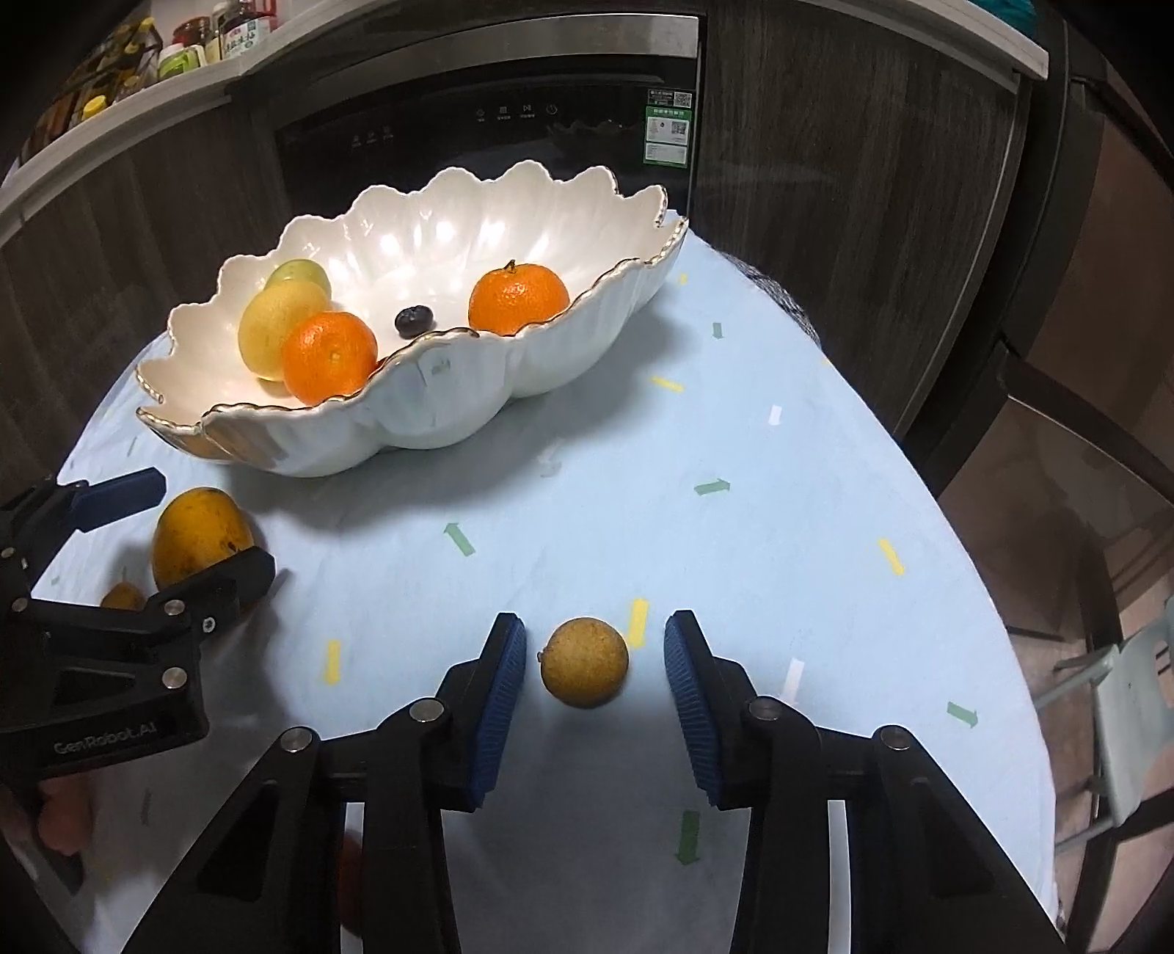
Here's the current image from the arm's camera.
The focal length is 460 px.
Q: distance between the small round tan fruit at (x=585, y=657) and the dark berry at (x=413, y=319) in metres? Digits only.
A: 0.195
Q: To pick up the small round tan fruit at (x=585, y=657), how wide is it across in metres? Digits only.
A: 0.021
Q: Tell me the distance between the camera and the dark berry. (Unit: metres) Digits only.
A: 0.211
